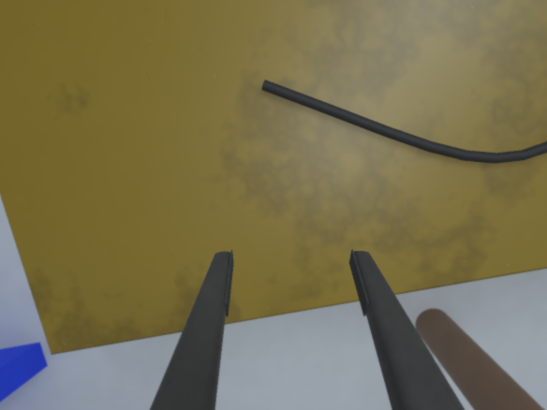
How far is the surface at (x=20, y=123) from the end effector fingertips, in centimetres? The gap between the jaw tips and the surface at (x=20, y=123) is about 20.9 centimetres.
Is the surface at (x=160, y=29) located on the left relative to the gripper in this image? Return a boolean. true
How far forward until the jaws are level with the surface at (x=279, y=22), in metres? The approach-axis offset between the TCP and the surface at (x=279, y=22) is 0.128 metres.
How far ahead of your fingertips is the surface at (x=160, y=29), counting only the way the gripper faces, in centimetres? In the pointing direction, the distance still to close between the jaws and the surface at (x=160, y=29) is 13.4 centimetres.
